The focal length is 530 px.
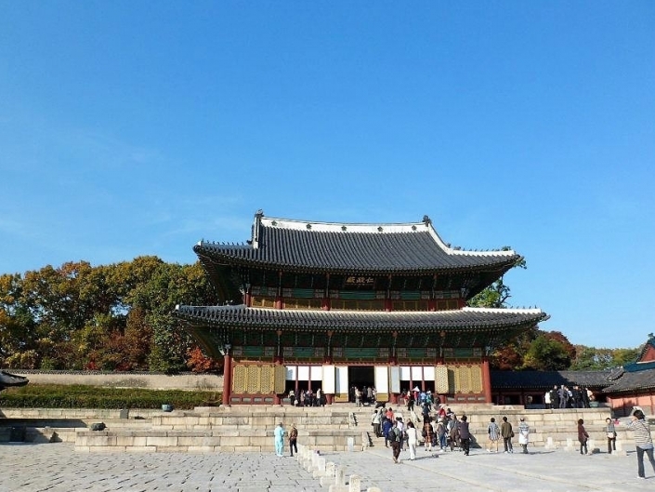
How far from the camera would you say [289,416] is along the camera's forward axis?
28.8m

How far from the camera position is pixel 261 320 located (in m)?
33.4

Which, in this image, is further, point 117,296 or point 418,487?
point 117,296

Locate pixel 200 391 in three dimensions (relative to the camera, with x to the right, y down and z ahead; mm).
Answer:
(-12349, 14093, 51250)

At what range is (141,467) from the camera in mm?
17637

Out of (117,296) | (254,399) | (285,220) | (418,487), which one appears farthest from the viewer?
(117,296)

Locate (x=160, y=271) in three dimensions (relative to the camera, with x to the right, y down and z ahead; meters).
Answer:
(-21.54, 3.27, 68.23)

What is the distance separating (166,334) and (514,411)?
130 feet

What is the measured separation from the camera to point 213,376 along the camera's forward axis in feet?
173

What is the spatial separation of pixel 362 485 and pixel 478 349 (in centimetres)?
2432

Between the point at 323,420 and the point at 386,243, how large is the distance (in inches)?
780

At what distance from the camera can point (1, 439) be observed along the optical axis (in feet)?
89.2

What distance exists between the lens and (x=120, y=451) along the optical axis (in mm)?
22671

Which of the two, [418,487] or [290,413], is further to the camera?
[290,413]

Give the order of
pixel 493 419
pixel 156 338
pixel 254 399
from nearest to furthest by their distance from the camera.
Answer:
pixel 493 419 < pixel 254 399 < pixel 156 338

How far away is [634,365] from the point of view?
45978 millimetres

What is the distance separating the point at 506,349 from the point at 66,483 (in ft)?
184

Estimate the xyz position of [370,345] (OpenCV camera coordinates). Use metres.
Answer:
(2.90, 6.75, 35.70)

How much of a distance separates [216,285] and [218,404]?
492 inches

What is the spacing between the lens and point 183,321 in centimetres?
3314

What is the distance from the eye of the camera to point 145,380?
5220 centimetres

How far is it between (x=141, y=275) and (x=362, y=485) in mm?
63050

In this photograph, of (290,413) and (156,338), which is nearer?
(290,413)
